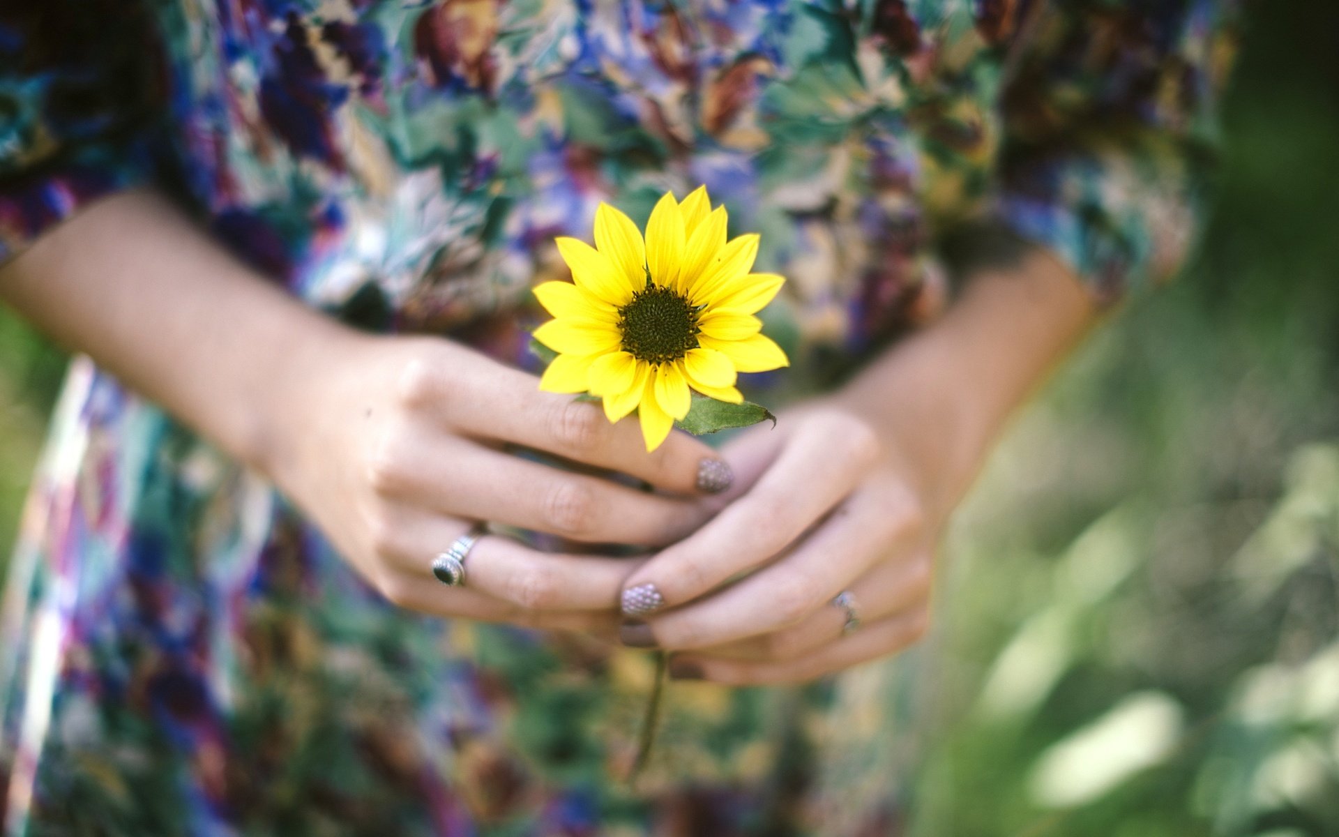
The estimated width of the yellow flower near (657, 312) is 62 mm.
